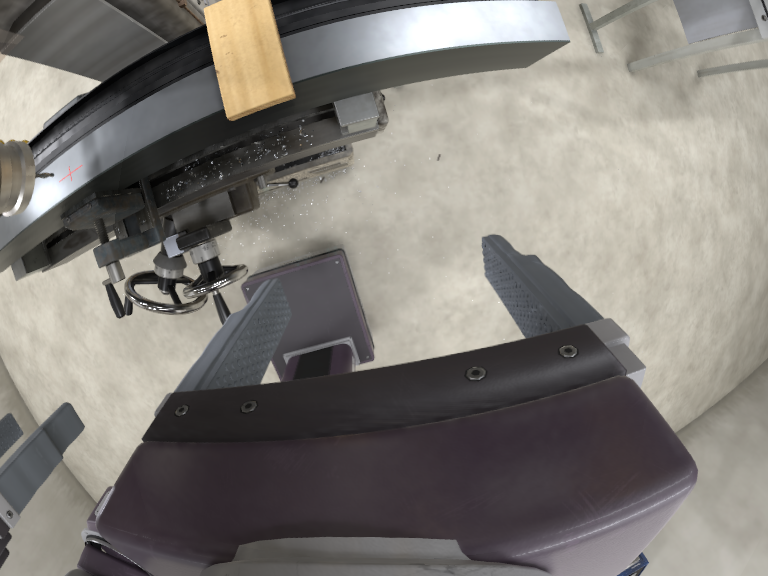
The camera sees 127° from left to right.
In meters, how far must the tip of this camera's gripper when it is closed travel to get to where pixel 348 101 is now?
0.274

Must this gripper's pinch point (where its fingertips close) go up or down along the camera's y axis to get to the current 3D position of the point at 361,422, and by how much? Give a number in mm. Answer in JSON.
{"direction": "down", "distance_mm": 31}

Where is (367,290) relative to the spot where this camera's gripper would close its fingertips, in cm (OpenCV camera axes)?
(-6.9, 1.6, 128.6)

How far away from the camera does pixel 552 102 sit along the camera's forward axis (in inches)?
50.36

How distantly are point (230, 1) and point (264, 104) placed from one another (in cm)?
11.5

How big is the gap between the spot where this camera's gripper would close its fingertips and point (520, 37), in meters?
0.277

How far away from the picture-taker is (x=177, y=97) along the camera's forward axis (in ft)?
0.811

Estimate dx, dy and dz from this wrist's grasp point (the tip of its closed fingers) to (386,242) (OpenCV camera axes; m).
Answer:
(0.011, -0.181, 1.232)

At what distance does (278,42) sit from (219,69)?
56mm

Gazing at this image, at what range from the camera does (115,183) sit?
31.5 cm

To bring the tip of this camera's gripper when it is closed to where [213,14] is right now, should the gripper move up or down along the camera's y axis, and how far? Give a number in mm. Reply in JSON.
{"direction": "up", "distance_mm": 238}

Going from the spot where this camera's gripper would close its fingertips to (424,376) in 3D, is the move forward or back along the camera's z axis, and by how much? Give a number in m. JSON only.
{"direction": "back", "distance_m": 0.115}

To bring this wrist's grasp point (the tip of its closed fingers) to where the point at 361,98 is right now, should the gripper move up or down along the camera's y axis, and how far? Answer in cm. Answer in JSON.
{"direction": "up", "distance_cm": 21.3}

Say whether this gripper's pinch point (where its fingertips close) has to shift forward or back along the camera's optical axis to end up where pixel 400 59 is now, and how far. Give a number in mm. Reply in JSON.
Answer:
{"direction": "forward", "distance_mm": 77}

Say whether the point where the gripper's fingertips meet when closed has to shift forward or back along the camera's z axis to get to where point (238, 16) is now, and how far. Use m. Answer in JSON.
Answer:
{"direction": "forward", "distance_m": 0.032}

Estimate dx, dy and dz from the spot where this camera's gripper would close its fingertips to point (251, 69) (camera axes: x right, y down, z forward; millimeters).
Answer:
(-110, -177, 50)

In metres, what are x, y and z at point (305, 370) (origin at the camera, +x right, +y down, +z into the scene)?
(-0.263, 0.276, 1.119)

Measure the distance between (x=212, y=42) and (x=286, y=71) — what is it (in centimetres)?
8.0

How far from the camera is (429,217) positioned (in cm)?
140.0

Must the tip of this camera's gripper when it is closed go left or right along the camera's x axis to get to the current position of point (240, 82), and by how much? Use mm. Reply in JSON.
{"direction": "left", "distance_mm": 120}
